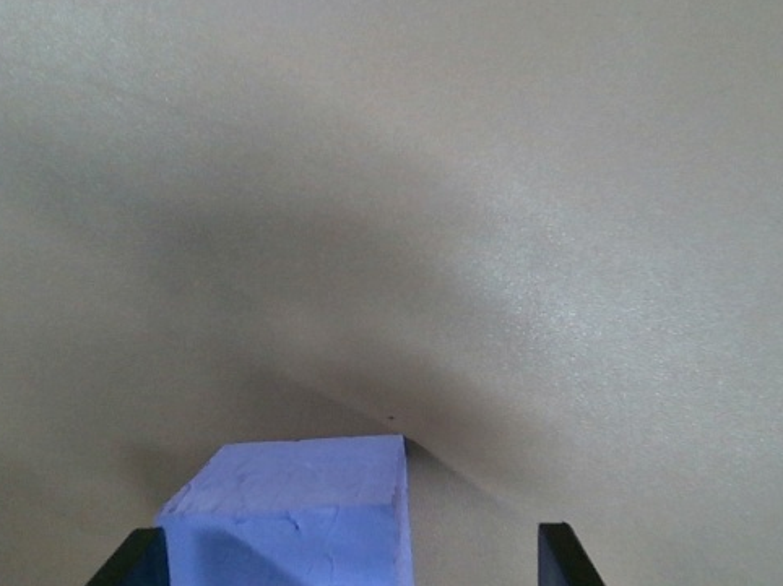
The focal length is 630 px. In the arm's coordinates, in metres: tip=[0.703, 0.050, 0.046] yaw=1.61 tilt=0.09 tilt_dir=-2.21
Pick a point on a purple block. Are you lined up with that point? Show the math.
Purple block: at (296, 578)
Spot straight below the gripper: (355, 533)
Error right in the image ≈ -0.013 m
Error up in the image ≈ -0.006 m
Image right, in the arm's axes = (cos(yaw), sin(yaw)) = (cos(1.61), sin(1.61)) = (-0.039, 0.999)
Image up, in the arm's axes = (-sin(yaw), cos(yaw)) = (-0.999, -0.039)
Move = error right × image right + error up × image up = -0.013 × (-0.039, 0.999) + (-0.006) × (-0.999, -0.039) = (0.007, -0.013) m
New position = tip + move = (0.703, 0.050) + (0.007, -0.013) = (0.710, 0.037) m
Distance to move = √(0.007² + (-0.013)²) = 0.015 m
Lined up (within 0.02 m)? 0.015 < 0.02, so yes
